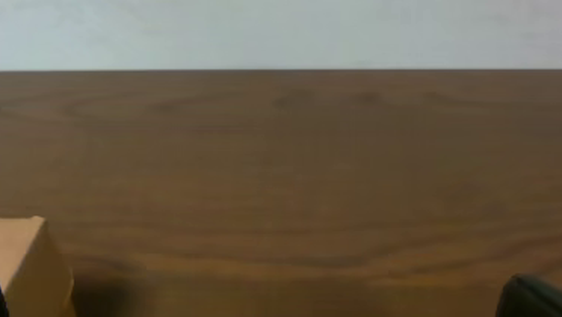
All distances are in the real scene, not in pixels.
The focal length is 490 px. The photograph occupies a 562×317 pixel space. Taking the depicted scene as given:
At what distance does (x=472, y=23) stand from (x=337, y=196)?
1.062 feet

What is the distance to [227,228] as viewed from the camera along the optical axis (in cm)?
36.8

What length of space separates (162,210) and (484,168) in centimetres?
27.7

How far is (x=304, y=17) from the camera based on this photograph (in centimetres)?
58.2

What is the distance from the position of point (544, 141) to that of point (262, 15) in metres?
0.326

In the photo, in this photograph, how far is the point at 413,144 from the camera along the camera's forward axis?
47.3 cm

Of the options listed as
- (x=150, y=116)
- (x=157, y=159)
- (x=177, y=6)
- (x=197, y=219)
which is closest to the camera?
(x=197, y=219)

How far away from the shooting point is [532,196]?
16.06 inches

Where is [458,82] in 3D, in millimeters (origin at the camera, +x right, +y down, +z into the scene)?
(207, -90, 593)

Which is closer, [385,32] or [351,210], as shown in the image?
[351,210]

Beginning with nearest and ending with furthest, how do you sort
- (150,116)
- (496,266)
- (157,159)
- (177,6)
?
(496,266), (157,159), (150,116), (177,6)

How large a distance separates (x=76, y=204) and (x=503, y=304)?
0.356 metres

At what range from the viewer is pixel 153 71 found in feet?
2.017

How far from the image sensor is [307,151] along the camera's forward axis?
1.511 feet

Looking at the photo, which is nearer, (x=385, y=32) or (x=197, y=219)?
(x=197, y=219)

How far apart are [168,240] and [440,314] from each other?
0.187m

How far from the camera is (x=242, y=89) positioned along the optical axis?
57.0cm

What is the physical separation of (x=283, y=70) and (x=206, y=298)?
368 mm

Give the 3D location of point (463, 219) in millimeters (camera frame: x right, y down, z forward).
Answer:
(135, 46, 383)

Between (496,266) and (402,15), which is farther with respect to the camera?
(402,15)

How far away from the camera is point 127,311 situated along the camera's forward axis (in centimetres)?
30.1

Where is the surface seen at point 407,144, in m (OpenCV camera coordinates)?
(0.117, -0.014, 0.473)

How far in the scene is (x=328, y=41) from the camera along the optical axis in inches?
23.61
